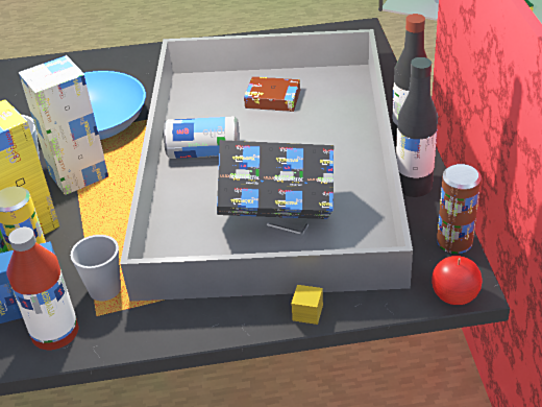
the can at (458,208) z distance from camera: 4 ft
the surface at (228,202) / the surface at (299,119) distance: 1 ft
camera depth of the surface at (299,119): 5 ft
